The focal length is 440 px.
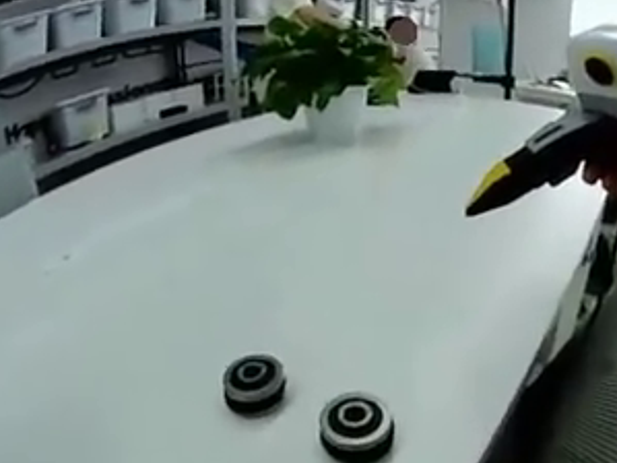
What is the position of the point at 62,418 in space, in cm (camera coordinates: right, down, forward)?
(-20.6, 12.8, 28.9)

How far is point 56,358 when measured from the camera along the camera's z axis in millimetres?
364

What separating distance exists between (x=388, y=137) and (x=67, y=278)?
75.9cm

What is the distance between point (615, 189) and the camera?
10.65 inches

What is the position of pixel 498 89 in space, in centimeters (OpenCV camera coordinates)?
(92.6, -78.9, 206.8)

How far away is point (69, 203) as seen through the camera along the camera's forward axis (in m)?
0.903

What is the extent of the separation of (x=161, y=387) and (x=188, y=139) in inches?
44.79

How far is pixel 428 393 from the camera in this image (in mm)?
266

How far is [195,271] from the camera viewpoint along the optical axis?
18.72 inches

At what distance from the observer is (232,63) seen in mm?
2640

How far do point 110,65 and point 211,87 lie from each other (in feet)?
2.475

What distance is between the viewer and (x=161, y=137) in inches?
110.57

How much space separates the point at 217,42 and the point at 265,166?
253.3cm

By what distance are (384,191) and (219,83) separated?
2639mm

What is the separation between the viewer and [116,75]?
2.611 meters

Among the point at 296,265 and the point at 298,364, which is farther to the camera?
the point at 296,265

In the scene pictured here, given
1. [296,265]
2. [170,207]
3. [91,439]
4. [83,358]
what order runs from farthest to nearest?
[170,207] → [296,265] → [83,358] → [91,439]

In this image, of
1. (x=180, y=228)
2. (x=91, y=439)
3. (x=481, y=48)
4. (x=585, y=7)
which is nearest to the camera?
(x=91, y=439)

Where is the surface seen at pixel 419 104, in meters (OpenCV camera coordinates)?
(0.396, -0.501, 1.602)

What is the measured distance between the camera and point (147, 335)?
374 millimetres

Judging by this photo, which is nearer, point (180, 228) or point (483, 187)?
point (483, 187)

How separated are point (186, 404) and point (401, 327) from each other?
0.582ft

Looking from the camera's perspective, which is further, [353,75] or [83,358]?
[353,75]
